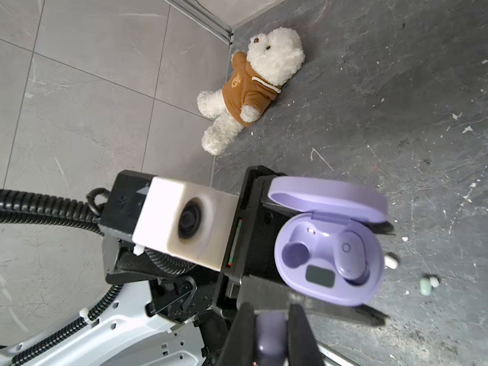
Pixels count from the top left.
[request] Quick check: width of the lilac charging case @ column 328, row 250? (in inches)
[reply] Close to 2.1 inches.
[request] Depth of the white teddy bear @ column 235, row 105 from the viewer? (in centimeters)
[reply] I'd say 57.8 centimeters.
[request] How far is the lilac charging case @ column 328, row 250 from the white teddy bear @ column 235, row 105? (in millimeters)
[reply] approx 495 millimeters
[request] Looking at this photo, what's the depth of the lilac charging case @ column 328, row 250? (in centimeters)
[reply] The camera is 13.2 centimeters from the lilac charging case @ column 328, row 250.
